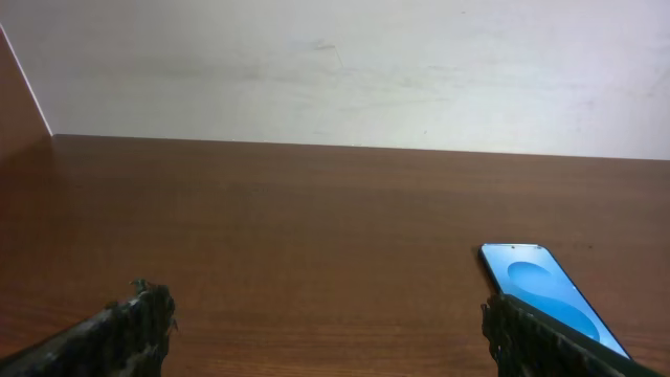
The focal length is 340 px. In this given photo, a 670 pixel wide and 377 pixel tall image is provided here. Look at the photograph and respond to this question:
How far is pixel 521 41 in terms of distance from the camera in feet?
1.742

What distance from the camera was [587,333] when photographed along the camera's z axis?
0.281 metres

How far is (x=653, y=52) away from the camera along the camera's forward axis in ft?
1.739

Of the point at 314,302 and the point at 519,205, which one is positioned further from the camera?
the point at 519,205

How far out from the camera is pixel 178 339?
0.907ft

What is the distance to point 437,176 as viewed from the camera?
53.7cm

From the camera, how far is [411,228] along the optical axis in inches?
16.42

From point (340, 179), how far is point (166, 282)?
0.277 metres

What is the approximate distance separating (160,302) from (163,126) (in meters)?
0.621

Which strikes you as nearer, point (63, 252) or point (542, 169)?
point (63, 252)

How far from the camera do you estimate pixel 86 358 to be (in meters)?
0.065

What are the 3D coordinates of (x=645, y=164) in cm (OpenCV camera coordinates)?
(55.0, -4.3, 59.6)

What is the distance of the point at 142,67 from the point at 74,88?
14.1 centimetres

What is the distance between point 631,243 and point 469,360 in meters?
0.289

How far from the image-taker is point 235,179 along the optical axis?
20.15 inches

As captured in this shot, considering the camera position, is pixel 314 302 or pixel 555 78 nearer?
pixel 314 302

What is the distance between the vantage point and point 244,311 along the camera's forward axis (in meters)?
0.303

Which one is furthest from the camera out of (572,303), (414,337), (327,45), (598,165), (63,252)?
(598,165)

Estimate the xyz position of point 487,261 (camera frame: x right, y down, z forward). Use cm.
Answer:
(16.0, 7.6, 35.8)

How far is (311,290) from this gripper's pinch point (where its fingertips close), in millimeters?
241

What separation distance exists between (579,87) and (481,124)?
0.536 ft

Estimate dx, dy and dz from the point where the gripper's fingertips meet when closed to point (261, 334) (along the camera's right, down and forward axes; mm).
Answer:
(-61, 88, 188)

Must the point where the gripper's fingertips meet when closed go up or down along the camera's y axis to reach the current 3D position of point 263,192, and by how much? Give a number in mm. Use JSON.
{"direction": "up", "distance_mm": 29}

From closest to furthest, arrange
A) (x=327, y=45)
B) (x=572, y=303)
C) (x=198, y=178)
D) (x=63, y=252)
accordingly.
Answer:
(x=572, y=303) → (x=63, y=252) → (x=198, y=178) → (x=327, y=45)

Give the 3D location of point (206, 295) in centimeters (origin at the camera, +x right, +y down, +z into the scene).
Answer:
(-12.1, 10.0, 31.8)

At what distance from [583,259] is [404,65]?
37.3 cm

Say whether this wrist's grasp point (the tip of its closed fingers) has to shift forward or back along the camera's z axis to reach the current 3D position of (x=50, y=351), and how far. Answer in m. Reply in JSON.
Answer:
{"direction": "back", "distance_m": 0.036}
